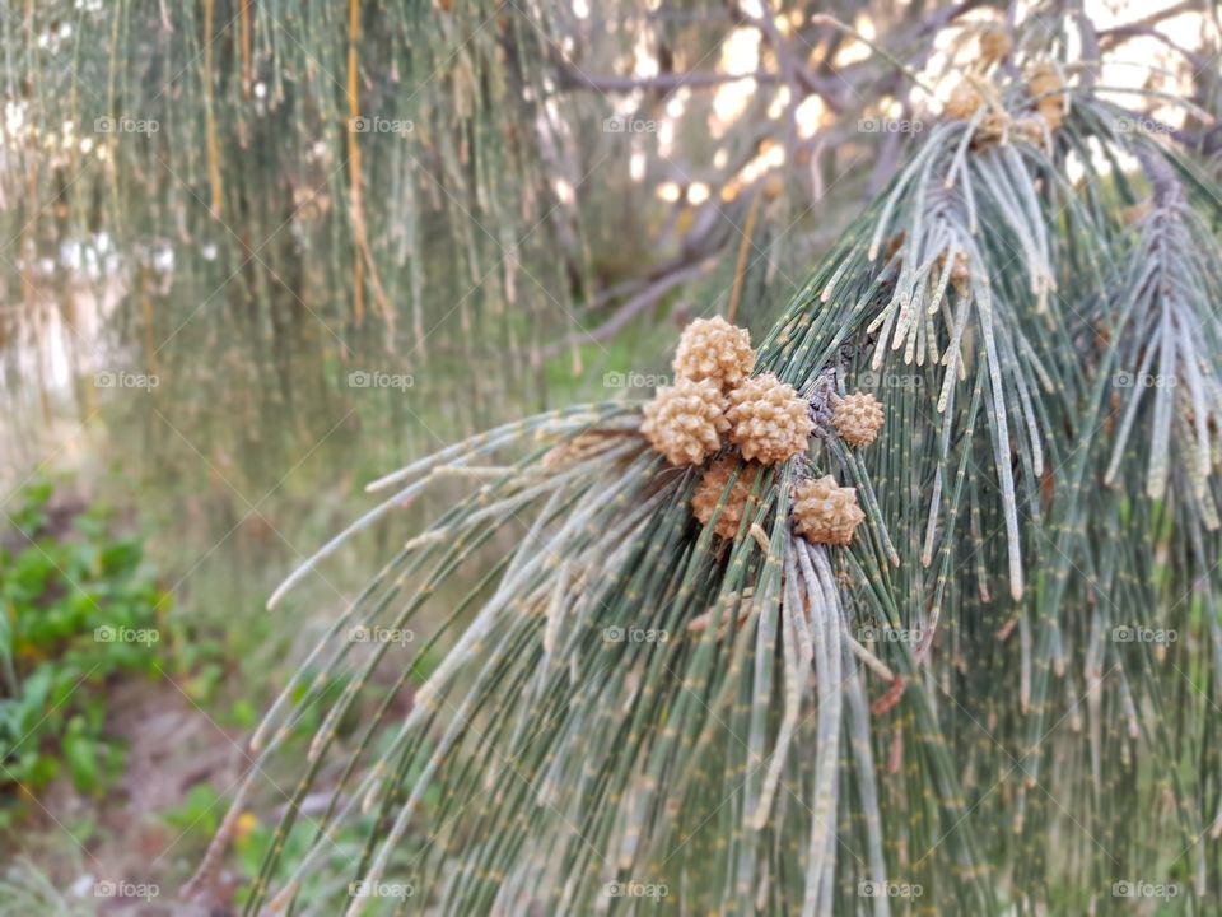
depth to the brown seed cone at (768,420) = 19.5 cm
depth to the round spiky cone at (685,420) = 19.2 cm
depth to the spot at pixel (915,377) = 23.3 cm
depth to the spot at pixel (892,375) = 23.1 cm
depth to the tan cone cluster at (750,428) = 19.5 cm
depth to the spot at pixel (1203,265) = 26.3 cm
